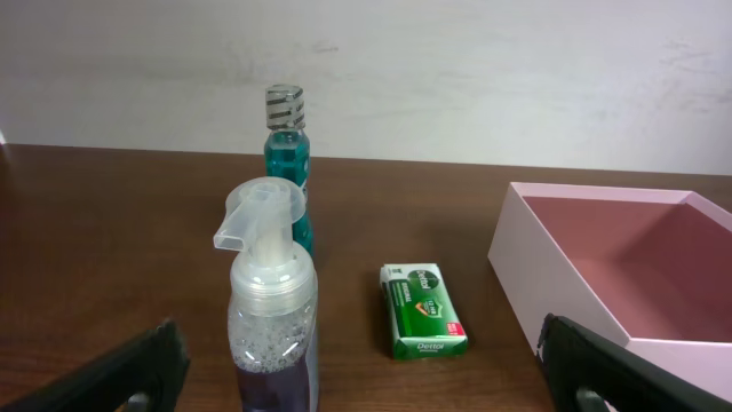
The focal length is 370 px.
What forward advance puts the fingertips level with the bottle located at (272, 304)? (in cm) A rough figure will do. 6
How far left/right must the TCP travel to sit in line with the bottle located at (272, 304)? (in cm) A rough figure will do. left by 4
What lateral correction lines the TCP up with the soap box located at (428, 333)? (in cm) A rough figure will do. right by 5
Determine if the end effector, advanced 7 cm along its pointing direction, would still be short of the soap box located at (428, 333). yep
